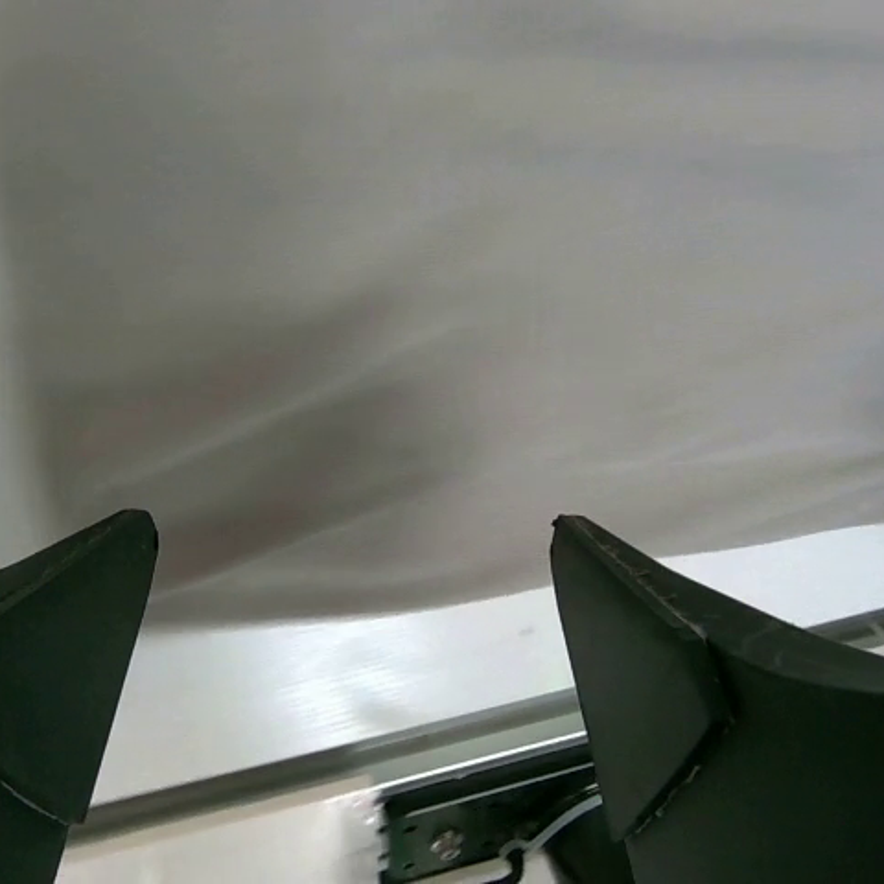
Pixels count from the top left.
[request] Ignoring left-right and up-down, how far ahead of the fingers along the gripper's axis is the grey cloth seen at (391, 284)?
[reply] That'd be 48 millimeters.
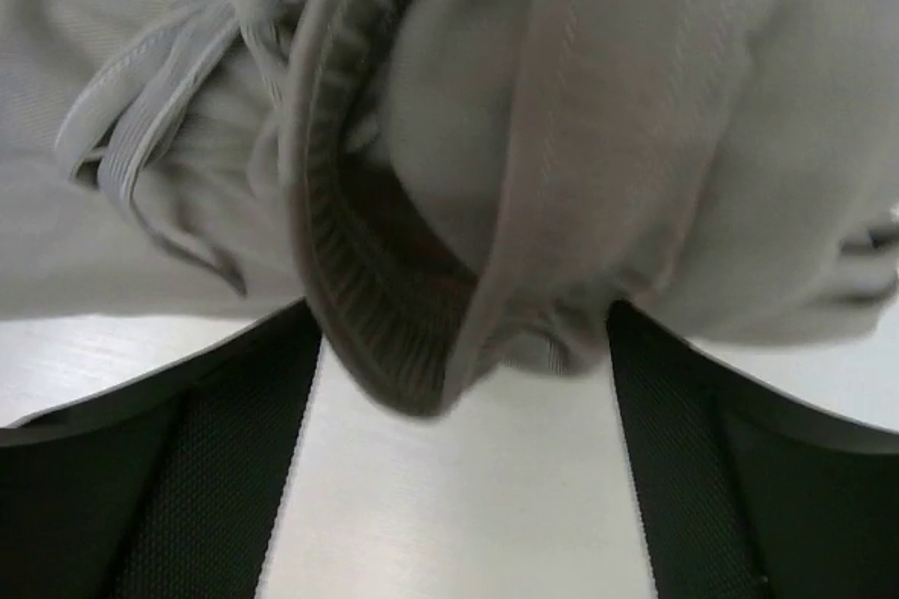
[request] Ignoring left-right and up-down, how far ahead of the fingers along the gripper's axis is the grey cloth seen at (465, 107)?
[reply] That'd be 9 millimeters.
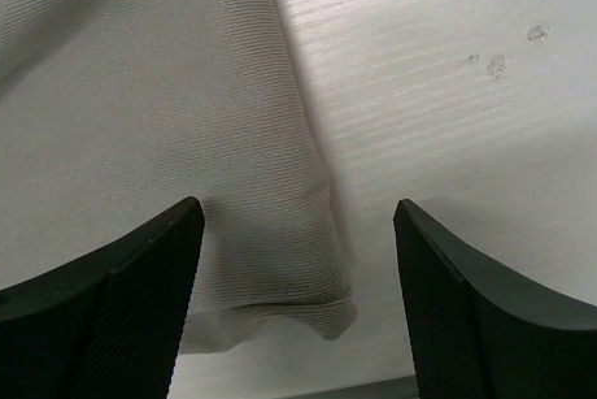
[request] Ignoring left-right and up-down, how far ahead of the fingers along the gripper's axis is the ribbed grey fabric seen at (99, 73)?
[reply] That'd be 44 millimeters.
